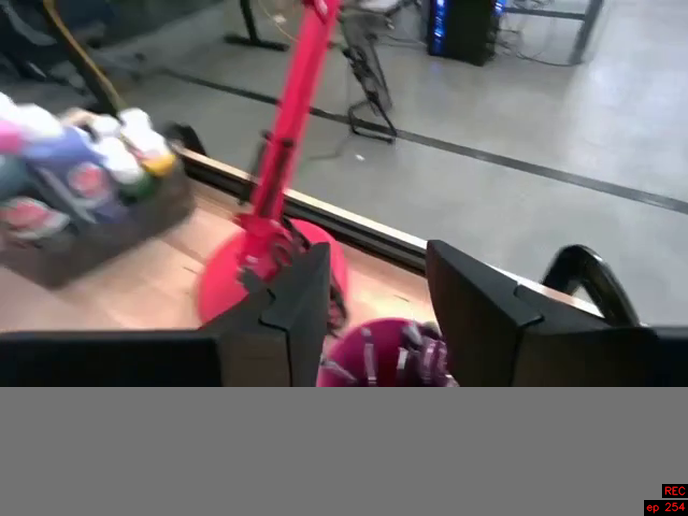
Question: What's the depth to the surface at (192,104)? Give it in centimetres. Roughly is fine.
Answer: 238 centimetres

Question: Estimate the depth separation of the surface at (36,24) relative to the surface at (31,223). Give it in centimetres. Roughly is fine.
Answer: 198 centimetres

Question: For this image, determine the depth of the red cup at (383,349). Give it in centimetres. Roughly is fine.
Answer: 19 centimetres

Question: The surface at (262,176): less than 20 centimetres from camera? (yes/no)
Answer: No

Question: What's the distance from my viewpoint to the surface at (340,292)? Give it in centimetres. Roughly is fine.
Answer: 30 centimetres

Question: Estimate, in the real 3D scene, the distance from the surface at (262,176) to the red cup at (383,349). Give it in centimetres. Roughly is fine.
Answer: 17 centimetres

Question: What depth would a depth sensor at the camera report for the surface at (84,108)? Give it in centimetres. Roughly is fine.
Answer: 238 centimetres

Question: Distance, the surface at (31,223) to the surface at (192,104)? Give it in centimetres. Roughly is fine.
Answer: 230 centimetres

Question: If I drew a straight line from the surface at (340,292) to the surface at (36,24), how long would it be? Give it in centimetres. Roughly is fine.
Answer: 313 centimetres

